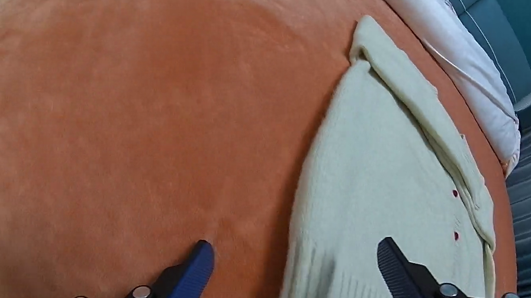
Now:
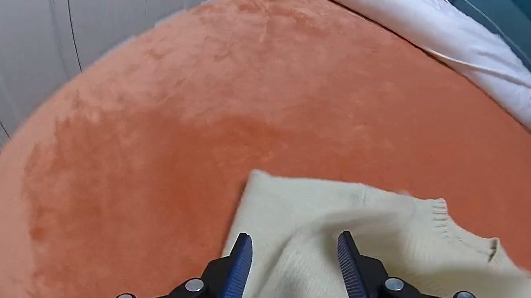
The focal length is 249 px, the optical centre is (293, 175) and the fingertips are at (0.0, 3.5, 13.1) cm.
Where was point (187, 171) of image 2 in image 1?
[198, 28]
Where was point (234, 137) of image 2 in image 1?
[254, 20]
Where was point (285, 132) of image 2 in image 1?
[302, 38]
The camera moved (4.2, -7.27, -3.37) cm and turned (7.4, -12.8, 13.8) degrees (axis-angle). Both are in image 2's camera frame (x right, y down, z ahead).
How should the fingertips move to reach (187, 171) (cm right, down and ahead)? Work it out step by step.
In image 1: (198, 28)
Lens distortion: too large to triangulate
Depth: about 22.0 cm
Right of the camera: about -10.0 cm
Down from the camera: about -0.4 cm
Offset = (right, down, depth) - fingertips = (-10.0, -0.4, 22.0) - (0.0, 3.5, 13.1) = (-10.0, -3.9, 8.9) cm
Between the fingers? no
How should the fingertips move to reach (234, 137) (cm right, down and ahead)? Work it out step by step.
In image 1: (254, 20)
Lens distortion: too large to triangulate
Depth: about 26.0 cm
Right of the camera: about -6.3 cm
Down from the camera: about -4.1 cm
Offset = (right, down, depth) - fingertips = (-6.3, -4.1, 26.0) - (0.0, 3.5, 13.1) = (-6.3, -7.6, 12.9) cm
Between the fingers? no
